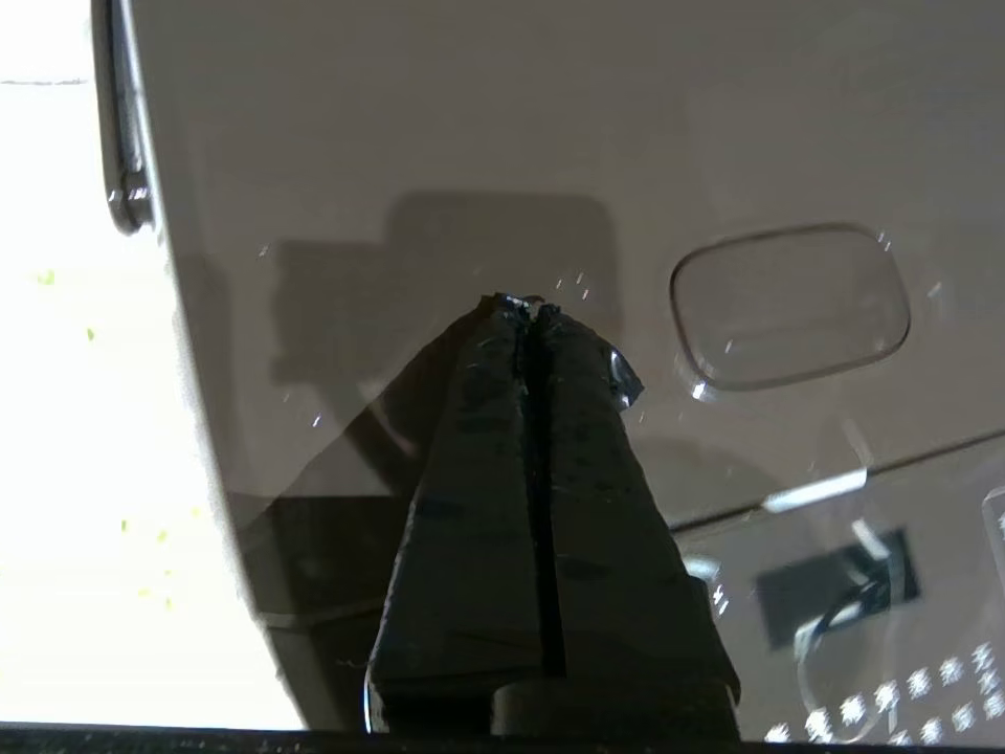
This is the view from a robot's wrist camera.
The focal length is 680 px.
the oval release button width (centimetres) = 3.9
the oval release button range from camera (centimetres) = 17.1
